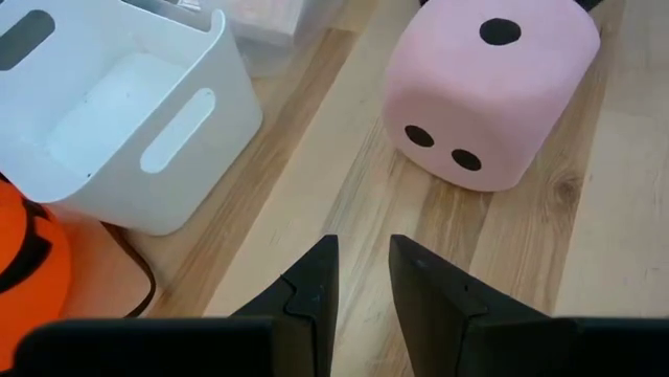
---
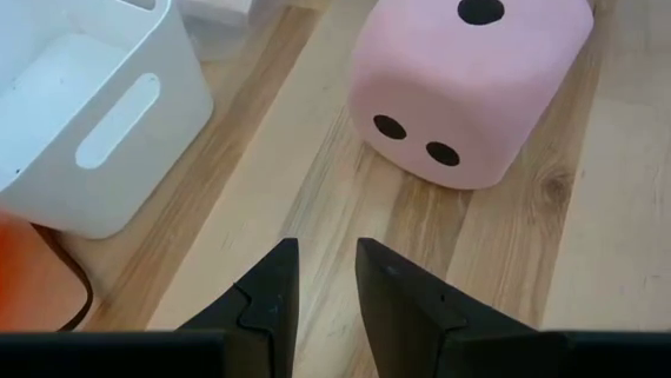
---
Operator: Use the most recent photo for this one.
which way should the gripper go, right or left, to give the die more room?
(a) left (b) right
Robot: (a)
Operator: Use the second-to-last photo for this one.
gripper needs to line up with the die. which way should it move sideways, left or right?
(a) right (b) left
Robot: (a)
